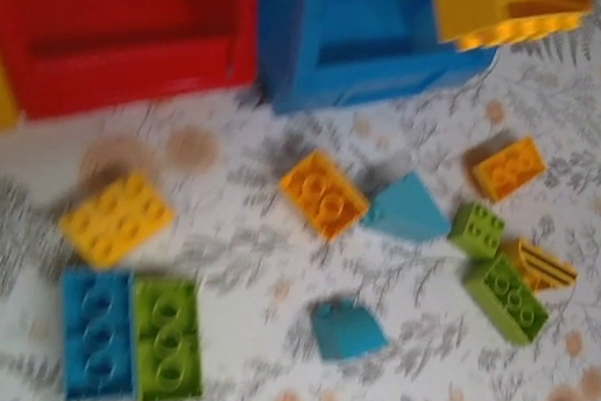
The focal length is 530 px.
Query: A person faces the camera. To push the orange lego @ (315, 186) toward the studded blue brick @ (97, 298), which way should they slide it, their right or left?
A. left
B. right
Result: B
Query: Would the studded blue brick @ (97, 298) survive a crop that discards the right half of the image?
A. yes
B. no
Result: A
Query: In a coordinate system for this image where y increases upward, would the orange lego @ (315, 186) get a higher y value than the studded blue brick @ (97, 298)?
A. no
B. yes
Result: B
